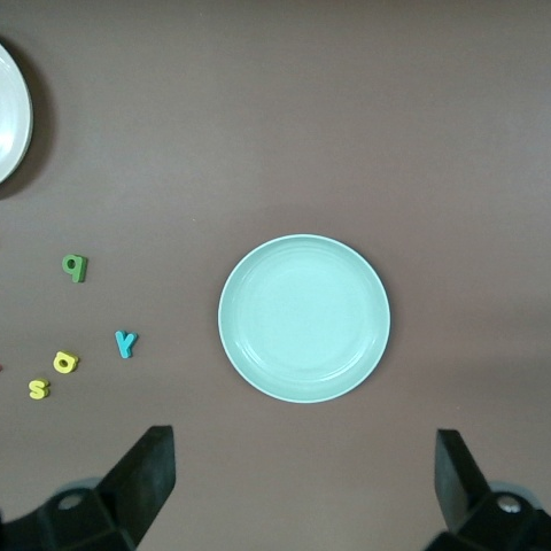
For a two-finger grasp, how wide is the blue plate (cm)? Roughly is fine.
20 centimetres.
Depth estimate for the blue plate, please. Give it in cm. Roughly is fine.
53 centimetres.
